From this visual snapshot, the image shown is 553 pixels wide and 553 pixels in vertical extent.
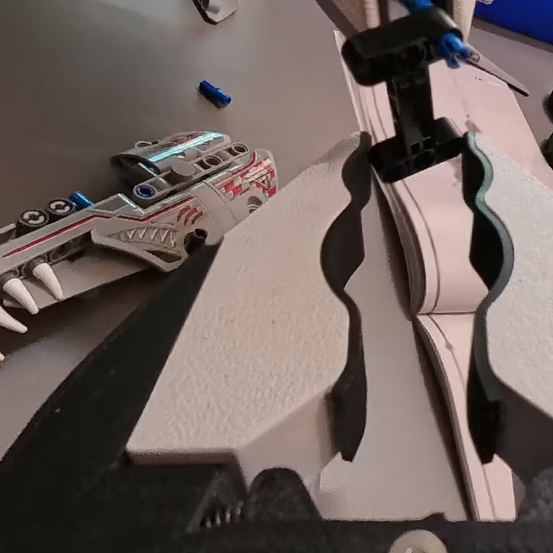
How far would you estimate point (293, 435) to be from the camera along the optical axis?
73mm

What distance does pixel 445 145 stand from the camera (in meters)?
0.123

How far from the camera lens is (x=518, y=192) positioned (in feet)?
0.320

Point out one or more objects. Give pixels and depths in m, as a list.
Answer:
- grey toothed subassembly (105, 219): 0.186 m

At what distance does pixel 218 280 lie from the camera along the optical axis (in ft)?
0.303

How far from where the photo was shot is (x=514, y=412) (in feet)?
0.222

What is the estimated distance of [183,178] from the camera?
205mm

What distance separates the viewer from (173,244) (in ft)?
0.626
